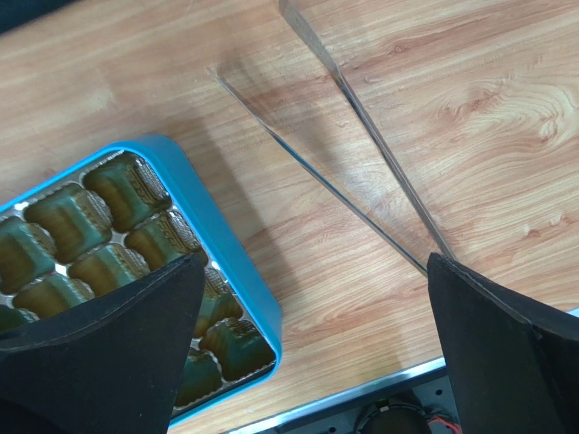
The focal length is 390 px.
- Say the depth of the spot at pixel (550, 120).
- 28.0 cm.
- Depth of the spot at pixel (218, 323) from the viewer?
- 27.0 cm.
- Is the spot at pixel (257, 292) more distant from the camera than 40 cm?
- No.
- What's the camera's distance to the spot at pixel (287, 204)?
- 29.5 cm.
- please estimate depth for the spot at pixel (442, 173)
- 29.0 cm.
